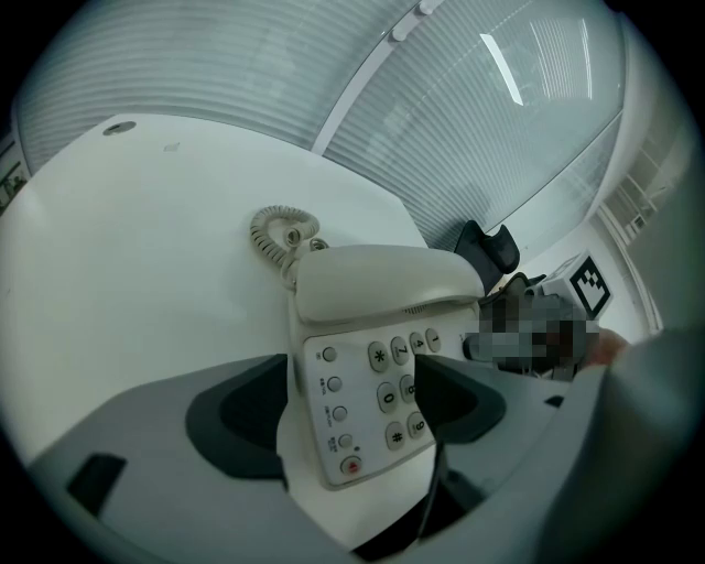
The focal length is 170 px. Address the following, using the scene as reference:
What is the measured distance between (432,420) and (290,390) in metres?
0.106

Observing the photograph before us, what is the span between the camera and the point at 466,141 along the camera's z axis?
35.7 centimetres

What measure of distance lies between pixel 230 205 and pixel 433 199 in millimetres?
657

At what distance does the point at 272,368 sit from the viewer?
0.210ft

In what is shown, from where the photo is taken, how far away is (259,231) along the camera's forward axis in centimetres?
14.0

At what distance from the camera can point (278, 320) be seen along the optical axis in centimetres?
12.6

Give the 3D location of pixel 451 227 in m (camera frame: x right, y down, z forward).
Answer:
(0.493, -0.270, 0.753)

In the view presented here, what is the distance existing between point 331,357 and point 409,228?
1.207 ft

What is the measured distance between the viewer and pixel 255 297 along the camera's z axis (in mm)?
123

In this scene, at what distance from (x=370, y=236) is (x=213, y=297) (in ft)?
0.753

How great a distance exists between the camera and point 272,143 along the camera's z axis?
235 millimetres

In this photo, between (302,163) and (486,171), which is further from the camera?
(486,171)

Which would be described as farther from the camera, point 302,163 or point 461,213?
point 461,213

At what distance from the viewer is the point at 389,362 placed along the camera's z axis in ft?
0.338

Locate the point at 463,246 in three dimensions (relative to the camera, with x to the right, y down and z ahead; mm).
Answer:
(518, -163, 697)

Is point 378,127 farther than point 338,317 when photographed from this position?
Yes

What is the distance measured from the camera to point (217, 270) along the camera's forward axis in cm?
11.3
